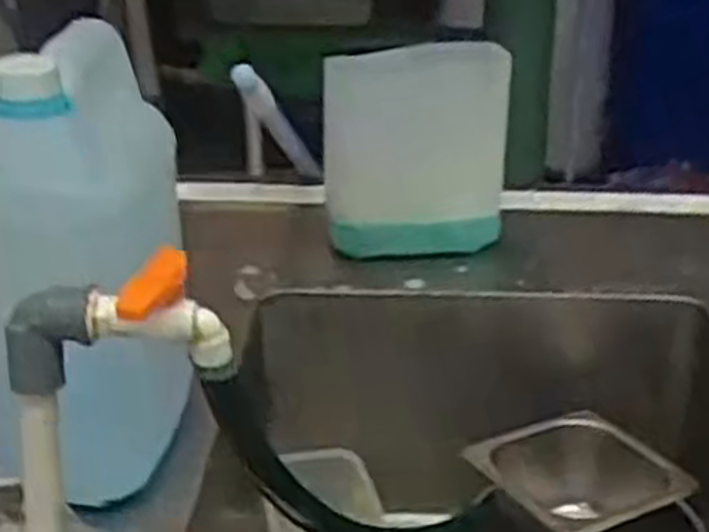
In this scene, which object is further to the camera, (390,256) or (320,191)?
(320,191)

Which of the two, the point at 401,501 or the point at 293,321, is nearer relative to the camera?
the point at 293,321

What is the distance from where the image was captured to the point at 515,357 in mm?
1083

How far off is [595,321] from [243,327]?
0.356 meters

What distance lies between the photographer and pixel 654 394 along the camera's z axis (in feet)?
3.754

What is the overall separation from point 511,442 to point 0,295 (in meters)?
0.509

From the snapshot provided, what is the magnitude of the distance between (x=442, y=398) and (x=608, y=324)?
0.627 feet

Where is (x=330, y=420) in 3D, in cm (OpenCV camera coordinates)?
(-2.5, 16.3, 112.9)

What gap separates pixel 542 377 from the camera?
1109 mm

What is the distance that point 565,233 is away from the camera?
1173 mm

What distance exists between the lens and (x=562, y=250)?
1.175 metres

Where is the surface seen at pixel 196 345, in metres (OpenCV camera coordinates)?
(-0.085, 0.043, 0.585)

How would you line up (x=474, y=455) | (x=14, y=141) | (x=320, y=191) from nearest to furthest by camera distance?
(x=14, y=141), (x=474, y=455), (x=320, y=191)

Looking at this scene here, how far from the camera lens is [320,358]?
3.534ft

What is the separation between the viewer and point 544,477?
1.045 metres

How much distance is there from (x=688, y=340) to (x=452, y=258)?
0.265 metres

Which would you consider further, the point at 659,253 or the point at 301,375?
the point at 659,253

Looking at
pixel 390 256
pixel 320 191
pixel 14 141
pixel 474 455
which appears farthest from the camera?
pixel 320 191

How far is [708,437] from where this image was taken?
1.172 m

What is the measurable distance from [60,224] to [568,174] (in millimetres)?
2123

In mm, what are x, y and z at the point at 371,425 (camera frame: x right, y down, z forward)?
(19, 170, 1132)

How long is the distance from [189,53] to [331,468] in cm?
154.8

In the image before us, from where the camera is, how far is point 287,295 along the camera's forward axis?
1.081m
